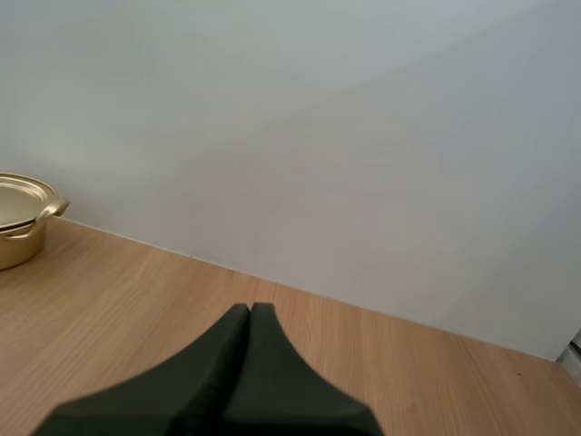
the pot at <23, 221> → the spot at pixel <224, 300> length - 27 cm.
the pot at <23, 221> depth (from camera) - 42 cm.
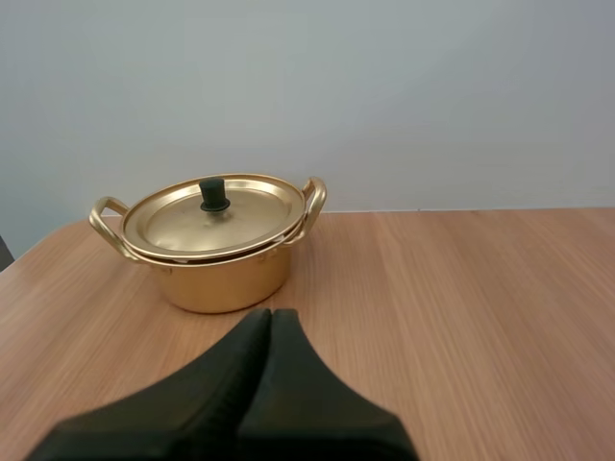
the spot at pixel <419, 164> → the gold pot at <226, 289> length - 29 cm.
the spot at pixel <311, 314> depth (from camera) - 33 cm.
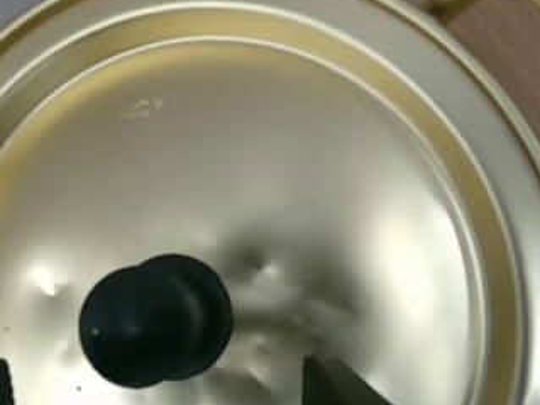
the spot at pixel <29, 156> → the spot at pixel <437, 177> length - 10 cm.
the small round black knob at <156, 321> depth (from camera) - 13 cm.
